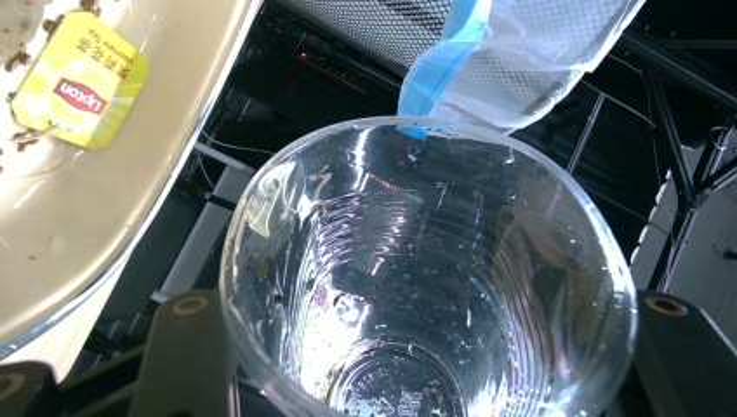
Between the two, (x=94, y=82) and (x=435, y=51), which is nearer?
(x=94, y=82)

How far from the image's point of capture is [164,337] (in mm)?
62

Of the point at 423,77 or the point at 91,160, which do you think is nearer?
the point at 91,160

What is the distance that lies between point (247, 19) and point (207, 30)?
13 mm

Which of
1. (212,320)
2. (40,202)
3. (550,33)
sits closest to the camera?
(212,320)

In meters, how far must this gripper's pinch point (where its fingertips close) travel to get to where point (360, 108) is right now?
2.092

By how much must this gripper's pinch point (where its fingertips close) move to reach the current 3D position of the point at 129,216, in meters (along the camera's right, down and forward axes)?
(-0.083, -0.006, 0.004)

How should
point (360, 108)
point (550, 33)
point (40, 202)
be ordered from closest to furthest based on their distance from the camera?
point (40, 202) → point (550, 33) → point (360, 108)

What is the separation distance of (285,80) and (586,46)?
6.475ft

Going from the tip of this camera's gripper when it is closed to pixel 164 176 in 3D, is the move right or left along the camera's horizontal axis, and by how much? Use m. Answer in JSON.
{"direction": "left", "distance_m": 0.075}

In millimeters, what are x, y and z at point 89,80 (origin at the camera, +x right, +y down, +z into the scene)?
(-77, -36, 103)

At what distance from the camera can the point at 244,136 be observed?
7.200 ft

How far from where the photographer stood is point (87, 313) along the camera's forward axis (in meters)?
0.426

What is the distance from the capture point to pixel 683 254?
2007mm

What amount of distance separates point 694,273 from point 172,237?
2512mm

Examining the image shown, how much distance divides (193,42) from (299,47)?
220.2cm

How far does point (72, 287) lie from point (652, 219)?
2.484 meters

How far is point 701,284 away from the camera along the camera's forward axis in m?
2.002

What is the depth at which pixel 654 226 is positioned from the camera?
6.569 feet

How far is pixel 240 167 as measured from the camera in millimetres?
1955

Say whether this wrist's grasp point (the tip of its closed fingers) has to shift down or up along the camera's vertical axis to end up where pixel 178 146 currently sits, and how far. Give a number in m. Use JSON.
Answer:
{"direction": "up", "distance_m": 0.029}

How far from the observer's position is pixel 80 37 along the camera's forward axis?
0.316ft

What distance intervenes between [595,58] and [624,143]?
2172 millimetres

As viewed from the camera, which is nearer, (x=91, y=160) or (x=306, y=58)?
(x=91, y=160)

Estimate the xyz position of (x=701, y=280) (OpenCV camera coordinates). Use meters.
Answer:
(1.787, 0.380, 2.001)

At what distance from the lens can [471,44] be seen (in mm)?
209

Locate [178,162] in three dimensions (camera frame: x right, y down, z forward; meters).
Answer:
(-0.062, -0.016, 0.124)
